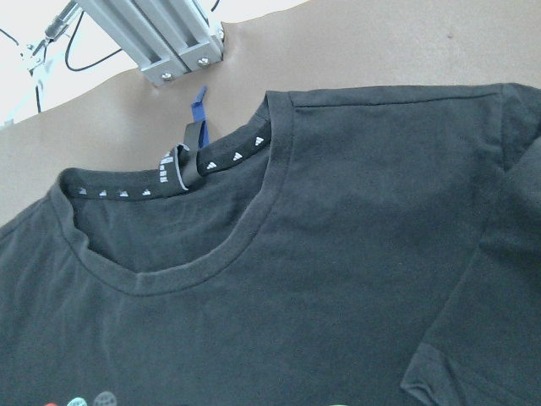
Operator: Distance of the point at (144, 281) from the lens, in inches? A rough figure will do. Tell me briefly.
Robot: Roughly 10 inches.
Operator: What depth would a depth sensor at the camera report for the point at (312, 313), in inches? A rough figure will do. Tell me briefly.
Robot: I'd say 9 inches.
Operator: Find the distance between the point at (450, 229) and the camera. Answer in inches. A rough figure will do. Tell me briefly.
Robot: 8 inches from the camera.
